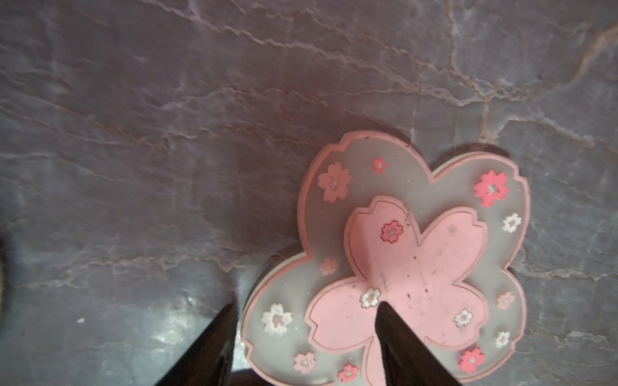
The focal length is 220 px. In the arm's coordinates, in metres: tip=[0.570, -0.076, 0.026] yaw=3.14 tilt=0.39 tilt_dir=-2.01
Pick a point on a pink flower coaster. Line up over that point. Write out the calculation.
Pink flower coaster: at (418, 260)
Going straight down, the gripper lands at: (304, 305)
Gap right in the image ≈ 0.058 m
Gap up in the image ≈ 0.016 m
Image right, in the arm's axes = (cos(yaw), sin(yaw)) = (cos(3.14), sin(3.14)) = (-1.000, 0.002)
Image up, in the arm's axes = (-sin(yaw), cos(yaw)) = (-0.002, -1.000)
Move = gap right × image right + gap up × image up = 0.058 × (-1.000, 0.002) + 0.016 × (-0.002, -1.000) = (-0.058, -0.016) m
New position = tip + move = (0.570, -0.076) + (-0.058, -0.016) = (0.512, -0.092) m
Length of the move = √((-0.058)² + (-0.016)²) = 0.060 m
Lined up before the move (within 0.02 m)? 0.060 ≥ 0.02, so no
